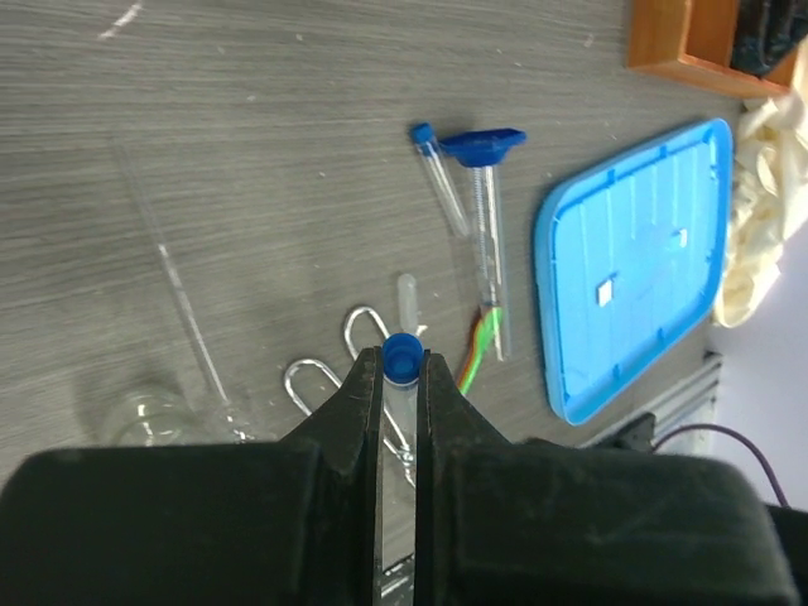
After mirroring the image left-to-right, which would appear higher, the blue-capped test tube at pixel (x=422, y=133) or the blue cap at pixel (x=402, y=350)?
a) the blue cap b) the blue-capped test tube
b) the blue-capped test tube
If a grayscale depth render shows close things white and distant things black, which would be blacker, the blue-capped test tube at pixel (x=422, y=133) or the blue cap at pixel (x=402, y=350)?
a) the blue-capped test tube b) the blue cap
a) the blue-capped test tube
